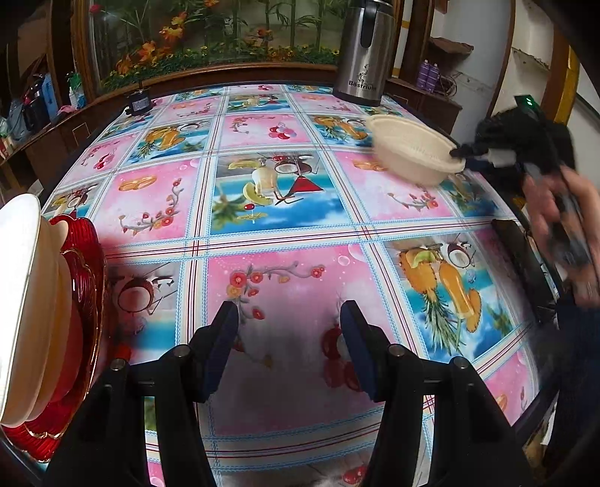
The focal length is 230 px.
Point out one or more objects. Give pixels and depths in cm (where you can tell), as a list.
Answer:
- cream bowl (412,157): 22.0 cm
- red scalloped plate (80,299)

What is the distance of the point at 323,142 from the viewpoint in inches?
11.75

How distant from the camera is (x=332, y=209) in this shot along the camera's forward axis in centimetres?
21.2

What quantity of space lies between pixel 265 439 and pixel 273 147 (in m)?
0.298

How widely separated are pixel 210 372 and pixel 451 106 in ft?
5.915

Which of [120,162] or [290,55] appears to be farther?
[290,55]

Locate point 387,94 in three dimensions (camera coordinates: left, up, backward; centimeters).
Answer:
(-31.3, 47.9, -56.7)

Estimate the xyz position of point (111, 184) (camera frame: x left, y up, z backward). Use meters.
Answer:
(0.228, 0.079, -0.226)

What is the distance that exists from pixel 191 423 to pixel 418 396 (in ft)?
0.215

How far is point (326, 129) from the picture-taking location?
33.0cm

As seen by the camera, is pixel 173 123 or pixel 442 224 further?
pixel 173 123

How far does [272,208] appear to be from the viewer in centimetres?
20.8

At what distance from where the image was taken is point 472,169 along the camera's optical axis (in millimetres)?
225

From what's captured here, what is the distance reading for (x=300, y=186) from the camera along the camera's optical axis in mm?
231

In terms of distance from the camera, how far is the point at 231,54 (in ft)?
2.960

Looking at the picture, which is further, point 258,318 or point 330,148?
point 330,148

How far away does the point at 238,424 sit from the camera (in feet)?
0.326

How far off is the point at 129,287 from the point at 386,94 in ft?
2.586
